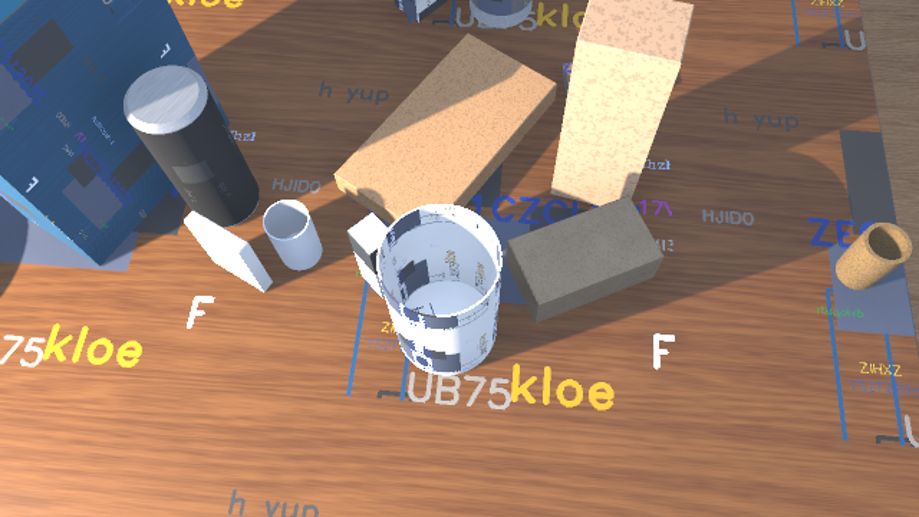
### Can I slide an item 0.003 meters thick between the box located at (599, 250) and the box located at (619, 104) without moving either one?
yes

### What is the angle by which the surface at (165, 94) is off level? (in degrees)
0

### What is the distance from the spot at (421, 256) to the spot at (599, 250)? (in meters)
0.125

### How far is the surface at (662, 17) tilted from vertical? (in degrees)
90

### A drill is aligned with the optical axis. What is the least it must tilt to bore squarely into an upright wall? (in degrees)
65

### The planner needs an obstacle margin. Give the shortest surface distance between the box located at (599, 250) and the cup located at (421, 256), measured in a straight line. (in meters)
0.024

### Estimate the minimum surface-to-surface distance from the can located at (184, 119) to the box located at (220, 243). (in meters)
0.019

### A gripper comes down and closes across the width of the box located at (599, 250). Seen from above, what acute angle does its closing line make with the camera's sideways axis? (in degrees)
71

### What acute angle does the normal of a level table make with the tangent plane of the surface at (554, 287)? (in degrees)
89

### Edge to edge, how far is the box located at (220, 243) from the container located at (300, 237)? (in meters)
0.016

